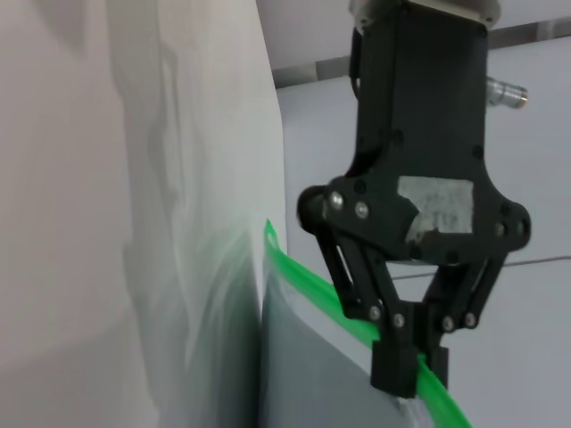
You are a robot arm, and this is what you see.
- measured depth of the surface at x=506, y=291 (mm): 649
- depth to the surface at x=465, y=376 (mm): 609
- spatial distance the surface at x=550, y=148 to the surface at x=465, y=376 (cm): 35
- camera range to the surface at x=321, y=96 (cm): 86
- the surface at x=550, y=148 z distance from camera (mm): 748
